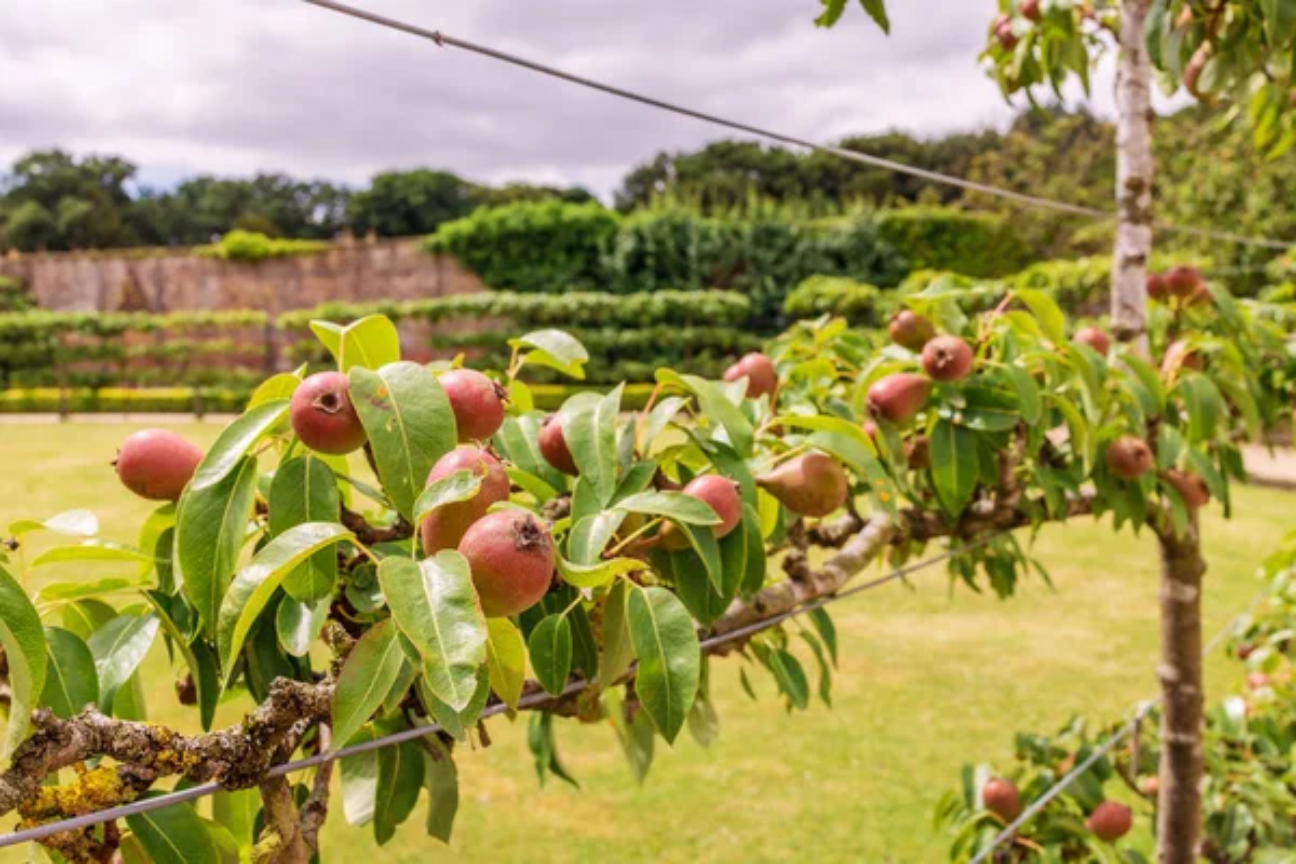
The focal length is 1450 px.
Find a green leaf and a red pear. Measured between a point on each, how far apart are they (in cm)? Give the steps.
Green leaf: pixel (214, 538), depth ≈ 72.3 cm
Red pear: pixel (469, 508), depth ≈ 71.1 cm
Gap across the image ≈ 12.9 cm
Depth gap = 72.3 − 71.1 = 1.2 cm
Total distance = √(gap across the image² + depth gap²) = √(12.9² + 1.2²) = 13.0 cm
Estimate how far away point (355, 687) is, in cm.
66.6
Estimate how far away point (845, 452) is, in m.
0.926
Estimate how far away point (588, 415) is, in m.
0.846
